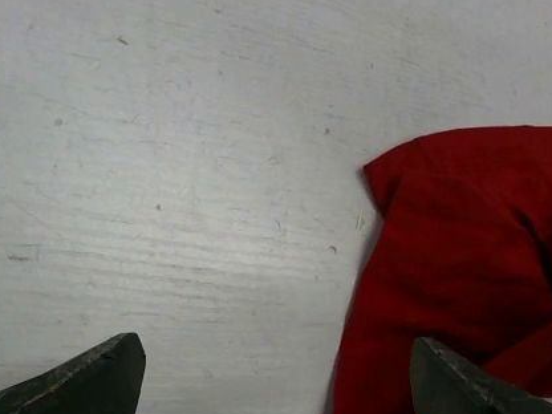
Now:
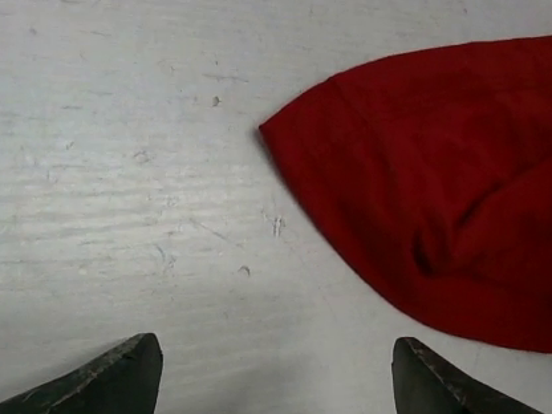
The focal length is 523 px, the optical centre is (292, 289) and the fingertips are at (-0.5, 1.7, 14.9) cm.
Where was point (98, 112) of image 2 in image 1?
[252, 127]
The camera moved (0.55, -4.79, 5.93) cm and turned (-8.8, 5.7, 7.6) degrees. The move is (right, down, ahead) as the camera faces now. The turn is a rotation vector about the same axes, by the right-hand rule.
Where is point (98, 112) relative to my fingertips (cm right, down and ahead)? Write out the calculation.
Same point in image 1: (252, 127)
Lens distortion: small
With the camera's turn undone = (252, 127) rotated by (8.8, -5.7, -7.6) degrees = (166, 42)
Parallax in y = 42 − 112 = -70 px
Pixels from centre = 42 − 289 = -247 px
Depth = (focal length × move down − pixels from centre × move ahead) / parallax = (523 × (-4.79) − (-247) × 5.93) / (-70) = (-2505.17 − (-1464.71)) / (-70) = -1040.46 / (-70) = 14.9 cm
Right of the camera = (x − centre x) × depth / focal length = (98 − 292) × 14.9 / 523 = -5.5 cm
Down from the camera = (y − centre y) × depth / focal length = (112 − 289) × 14.9 / 523 = -5.0 cm
From the fingertips = (right, down, depth) − fingertips = (-5.5, -5.0, 14.9) − (-0.5, 1.7, 14.9) = (-5.0, -6.7, 0.0) cm
Between the fingers? no
